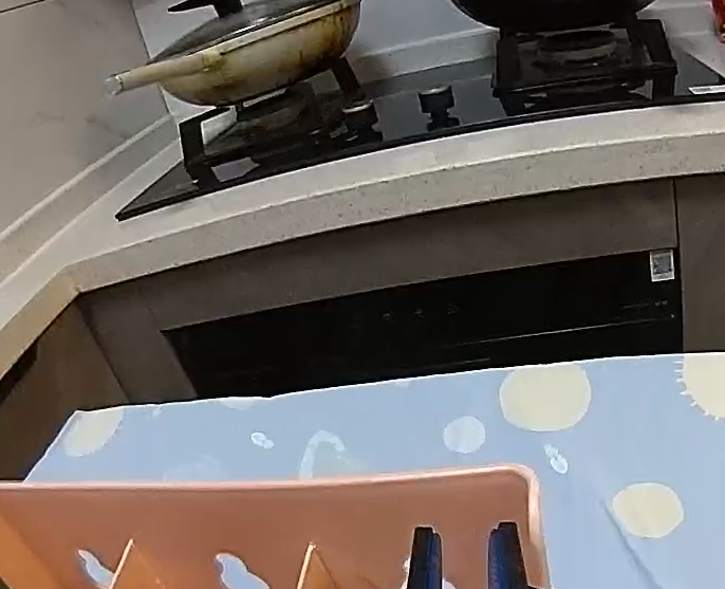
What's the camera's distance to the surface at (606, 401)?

Approximately 336 millimeters

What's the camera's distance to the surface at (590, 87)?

Approximately 713 millimeters

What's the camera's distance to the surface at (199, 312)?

Approximately 746 millimeters

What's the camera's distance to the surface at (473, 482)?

Approximately 142 millimeters

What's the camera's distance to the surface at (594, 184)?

Approximately 569 millimeters

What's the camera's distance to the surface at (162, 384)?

Approximately 820 millimeters

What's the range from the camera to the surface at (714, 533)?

Approximately 249 millimeters

